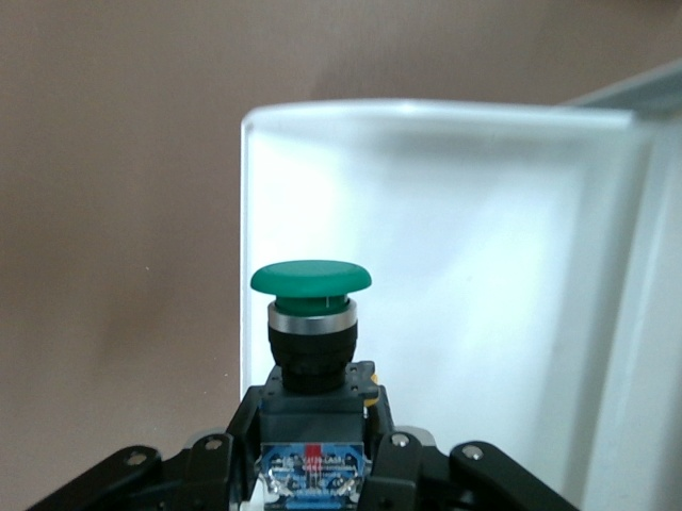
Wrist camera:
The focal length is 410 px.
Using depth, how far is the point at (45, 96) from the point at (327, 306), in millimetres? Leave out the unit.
301
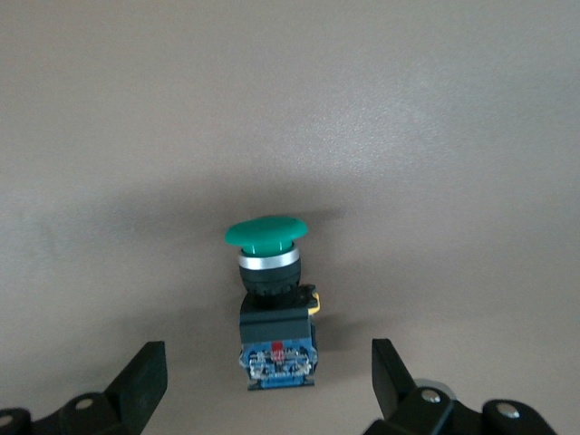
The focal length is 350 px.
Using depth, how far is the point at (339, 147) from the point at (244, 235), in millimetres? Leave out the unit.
65
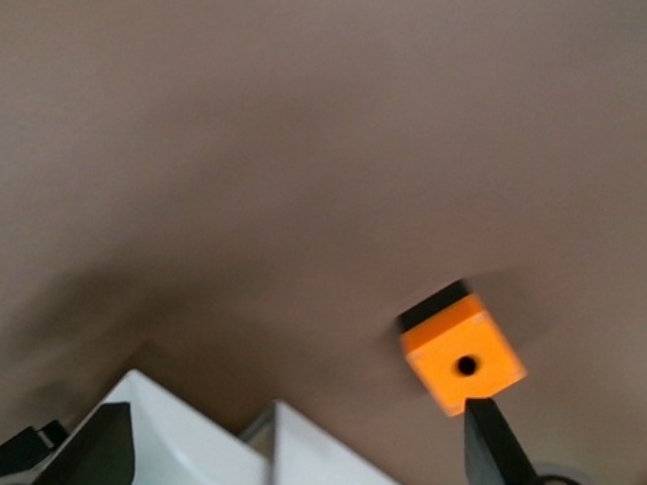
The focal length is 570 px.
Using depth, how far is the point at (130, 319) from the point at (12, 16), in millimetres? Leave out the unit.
267
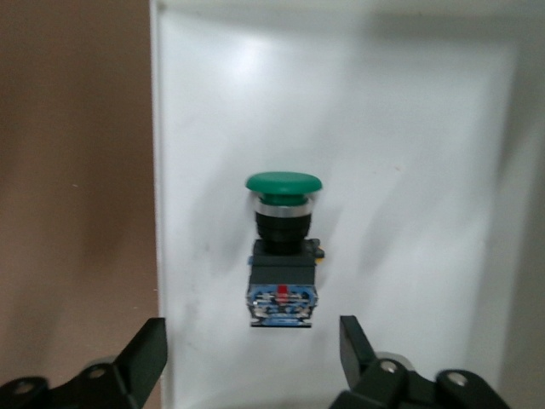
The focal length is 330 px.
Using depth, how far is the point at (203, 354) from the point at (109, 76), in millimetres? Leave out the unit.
223
